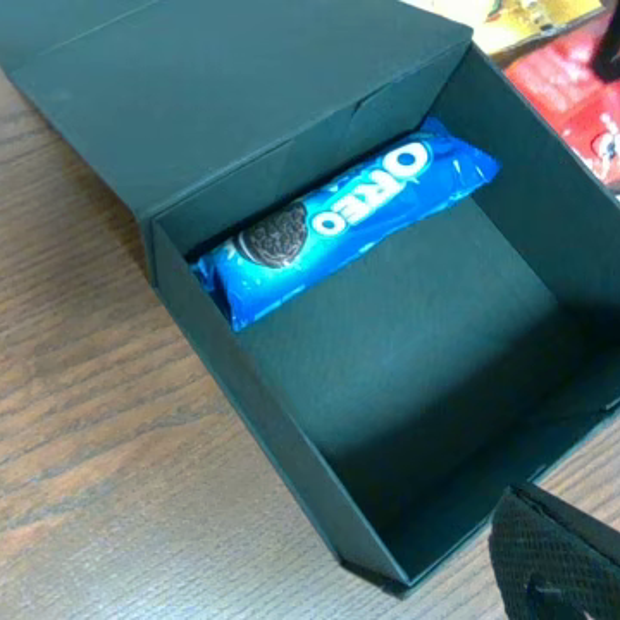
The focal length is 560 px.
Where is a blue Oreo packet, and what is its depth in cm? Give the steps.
Pixel: (431, 169)
Endpoints: (326, 186), (365, 251)
Size in pixels = sqrt((365 - 326)**2 + (251 - 186)**2) = 76 px
Actual size ~ 4.0 cm
Depth = focal length * actual size / size in pixels = 560 * 4.0 / 76 = 29.5 cm
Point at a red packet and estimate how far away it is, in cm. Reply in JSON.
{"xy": [612, 117], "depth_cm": 33.2}
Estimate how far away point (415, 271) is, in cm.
33.0
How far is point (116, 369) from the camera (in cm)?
30.0
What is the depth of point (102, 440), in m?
0.289
